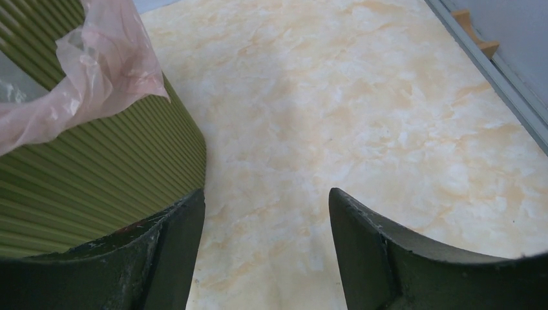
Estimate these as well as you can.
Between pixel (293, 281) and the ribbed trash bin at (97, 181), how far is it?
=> About 161 mm
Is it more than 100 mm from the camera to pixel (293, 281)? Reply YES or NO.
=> YES
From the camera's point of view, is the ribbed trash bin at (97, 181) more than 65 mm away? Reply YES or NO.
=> YES
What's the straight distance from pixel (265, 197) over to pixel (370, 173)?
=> About 100 mm
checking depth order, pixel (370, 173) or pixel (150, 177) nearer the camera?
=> Pixel (150, 177)
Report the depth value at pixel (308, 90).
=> About 321 mm
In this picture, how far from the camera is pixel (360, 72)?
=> About 318 mm
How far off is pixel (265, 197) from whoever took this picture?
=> About 268 mm
